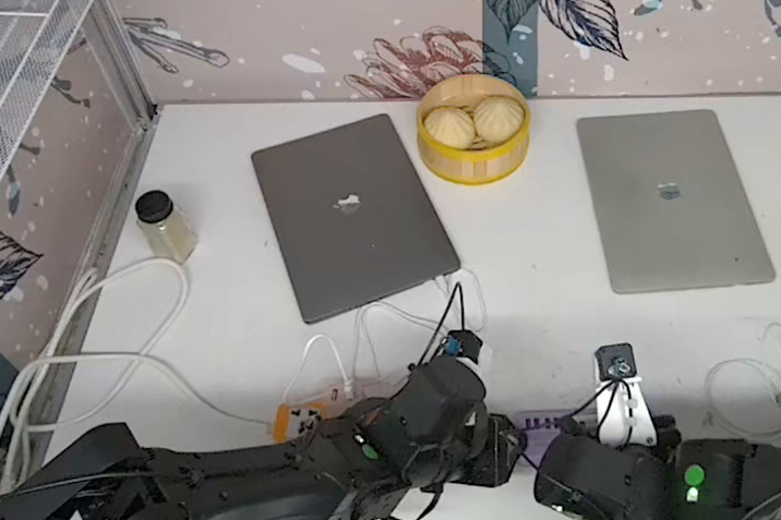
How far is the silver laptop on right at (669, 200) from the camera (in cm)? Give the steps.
Edges: (596, 215), (742, 185)
Actual size ≈ 21.6 cm
Size in pixels = √((742 - 596)² + (215 - 185)²) = 149 px
Focal length ≈ 790 px
Depth = focal length · actual size / size in pixels = 790 · 21.6 / 149 = 114.5 cm
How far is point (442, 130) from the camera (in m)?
1.109
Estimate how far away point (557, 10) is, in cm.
117.9
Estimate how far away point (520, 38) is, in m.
1.206
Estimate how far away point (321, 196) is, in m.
1.110
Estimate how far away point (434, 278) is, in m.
1.025
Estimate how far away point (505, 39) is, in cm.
120.8
